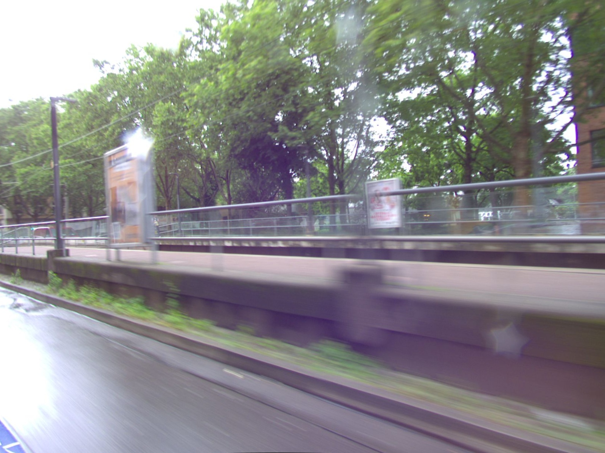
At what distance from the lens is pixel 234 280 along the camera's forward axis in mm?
5519

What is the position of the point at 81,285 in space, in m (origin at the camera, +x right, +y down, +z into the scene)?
(-4.70, 1.23, 7.76)

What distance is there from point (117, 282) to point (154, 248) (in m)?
1.14

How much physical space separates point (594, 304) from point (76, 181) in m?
40.8

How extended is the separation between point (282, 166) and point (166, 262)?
14407 millimetres

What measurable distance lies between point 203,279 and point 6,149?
6560cm

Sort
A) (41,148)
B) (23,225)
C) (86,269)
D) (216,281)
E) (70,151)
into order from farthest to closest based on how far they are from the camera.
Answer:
1. (23,225)
2. (41,148)
3. (70,151)
4. (86,269)
5. (216,281)

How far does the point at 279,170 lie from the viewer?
24.1 m

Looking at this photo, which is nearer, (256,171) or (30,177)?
(256,171)

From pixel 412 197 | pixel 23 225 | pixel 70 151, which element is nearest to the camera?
pixel 412 197

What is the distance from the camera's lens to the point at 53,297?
28.4 ft

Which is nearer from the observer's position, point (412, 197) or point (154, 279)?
point (412, 197)

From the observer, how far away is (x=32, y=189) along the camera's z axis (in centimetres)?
4018

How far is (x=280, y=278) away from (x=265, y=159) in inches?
722

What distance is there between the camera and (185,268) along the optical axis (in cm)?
744

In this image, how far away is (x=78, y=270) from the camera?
26.7ft

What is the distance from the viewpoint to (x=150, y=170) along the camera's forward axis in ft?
21.6

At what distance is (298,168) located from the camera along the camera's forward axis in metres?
22.5

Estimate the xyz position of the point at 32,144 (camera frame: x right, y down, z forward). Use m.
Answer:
(-37.29, -11.13, 49.96)

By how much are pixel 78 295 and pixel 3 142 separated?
2443 inches

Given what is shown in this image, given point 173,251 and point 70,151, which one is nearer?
point 173,251

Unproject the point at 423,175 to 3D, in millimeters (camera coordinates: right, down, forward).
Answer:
(11624, -4809, 37249)

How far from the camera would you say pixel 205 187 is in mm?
41954
